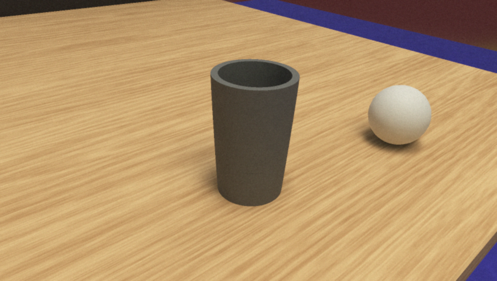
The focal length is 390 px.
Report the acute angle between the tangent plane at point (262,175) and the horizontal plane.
87°

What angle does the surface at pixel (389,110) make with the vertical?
27°

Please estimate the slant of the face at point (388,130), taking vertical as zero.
11°

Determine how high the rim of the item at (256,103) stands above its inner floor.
93mm

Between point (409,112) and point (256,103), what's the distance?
171mm

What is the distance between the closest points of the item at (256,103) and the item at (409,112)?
108mm

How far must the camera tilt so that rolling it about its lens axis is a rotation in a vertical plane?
30°

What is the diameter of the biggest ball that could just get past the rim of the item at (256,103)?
51mm

